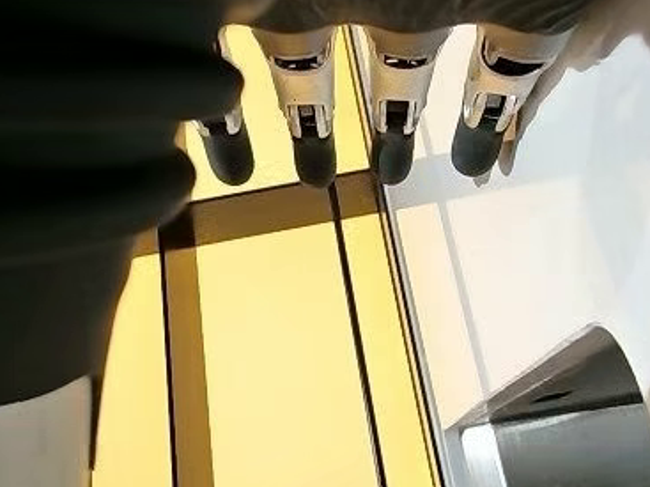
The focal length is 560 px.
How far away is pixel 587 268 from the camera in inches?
4.54

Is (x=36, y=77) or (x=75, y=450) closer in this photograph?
(x=36, y=77)

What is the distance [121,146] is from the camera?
0.057m

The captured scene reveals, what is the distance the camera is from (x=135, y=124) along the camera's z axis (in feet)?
0.185

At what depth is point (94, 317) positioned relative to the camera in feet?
0.211

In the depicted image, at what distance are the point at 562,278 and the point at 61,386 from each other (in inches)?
4.16

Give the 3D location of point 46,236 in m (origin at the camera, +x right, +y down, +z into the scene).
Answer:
(-0.026, -0.001, 0.053)

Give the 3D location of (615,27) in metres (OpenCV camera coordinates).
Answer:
(0.045, -0.033, 0.092)

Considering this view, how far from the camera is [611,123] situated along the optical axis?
100 mm

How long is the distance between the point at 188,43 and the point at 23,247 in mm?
25

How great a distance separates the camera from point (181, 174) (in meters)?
0.065

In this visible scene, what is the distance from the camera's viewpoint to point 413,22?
91 mm

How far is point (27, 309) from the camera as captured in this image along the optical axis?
5.6cm
